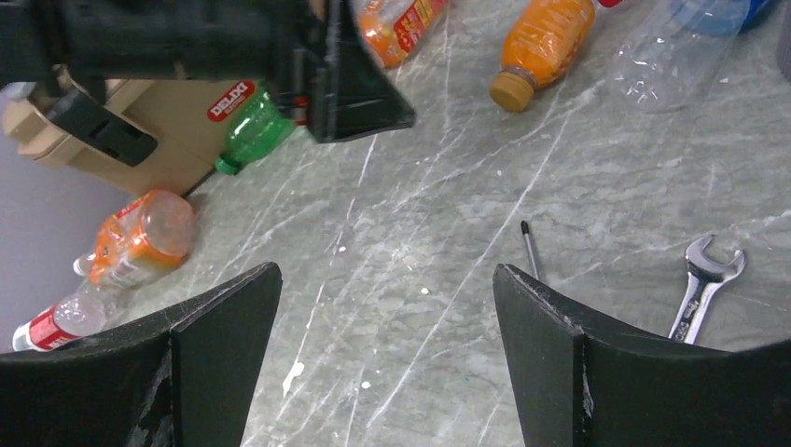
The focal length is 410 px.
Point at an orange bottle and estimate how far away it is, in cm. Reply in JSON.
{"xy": [144, 237], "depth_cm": 51.1}
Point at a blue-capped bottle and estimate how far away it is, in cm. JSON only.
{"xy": [673, 47], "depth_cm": 31.1}
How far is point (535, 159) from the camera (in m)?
0.37
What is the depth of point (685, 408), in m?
0.05
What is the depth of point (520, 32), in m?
0.38
